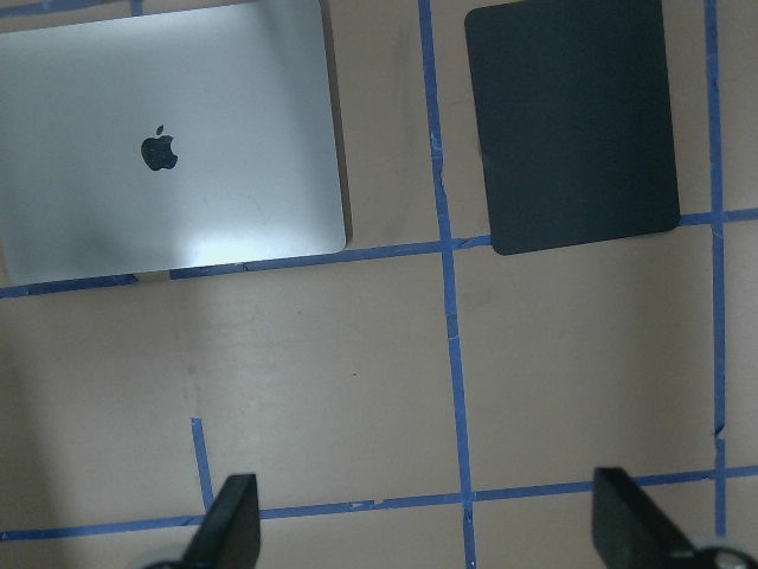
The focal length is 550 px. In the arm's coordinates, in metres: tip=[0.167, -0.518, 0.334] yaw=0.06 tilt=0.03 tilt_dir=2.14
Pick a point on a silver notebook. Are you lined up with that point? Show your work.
Silver notebook: at (167, 139)
Spot straight below the gripper: (404, 323)
Offset right in the picture ≈ -0.198 m
Offset up in the picture ≈ 0.163 m
Picture right, in the arm's axes = (cos(yaw), sin(yaw)) = (cos(0.06), sin(0.06)) = (0.998, 0.060)
Picture up, in the arm's axes = (-sin(yaw), cos(yaw)) = (-0.060, 0.998)
Move = offset right × picture right + offset up × picture up = -0.198 × (0.998, 0.060) + 0.163 × (-0.060, 0.998) = (-0.207, 0.151) m
Goal = tip + move = (0.167, -0.518) + (-0.207, 0.151) = (-0.040, -0.367) m
Length of the move = √((-0.207)² + 0.151²) = 0.256 m
Lined up (within 0.02 m)? 0.256 ≥ 0.02, so no
